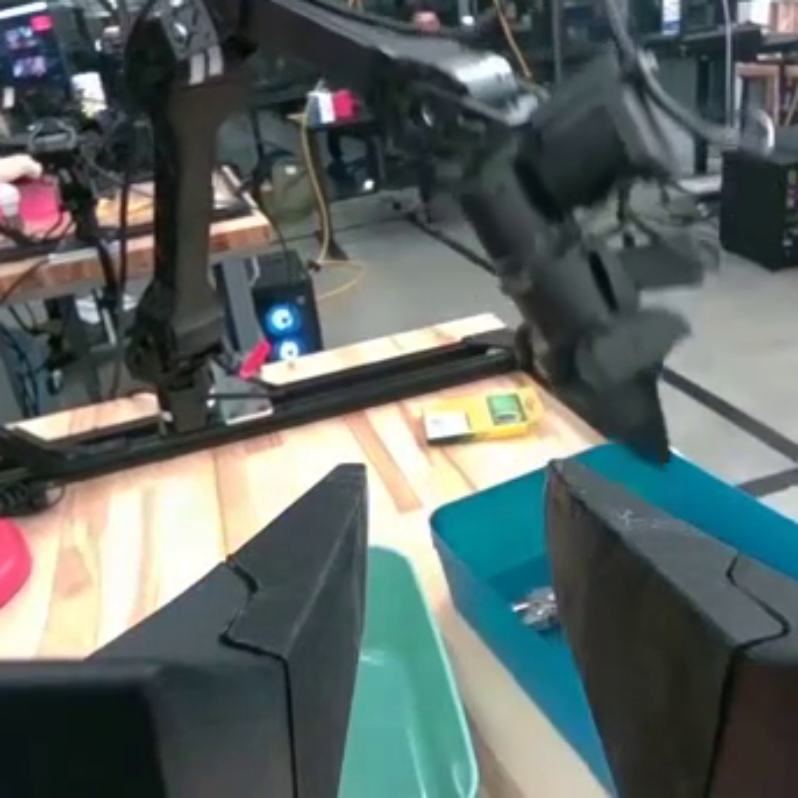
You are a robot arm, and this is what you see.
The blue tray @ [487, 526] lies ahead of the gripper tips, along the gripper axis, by 37 cm.
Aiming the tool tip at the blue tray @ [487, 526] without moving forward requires 5 cm right and 23 cm down.
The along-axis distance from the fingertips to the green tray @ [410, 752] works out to 22 cm.
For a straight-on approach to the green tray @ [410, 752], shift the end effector 0 cm left and 29 cm down.
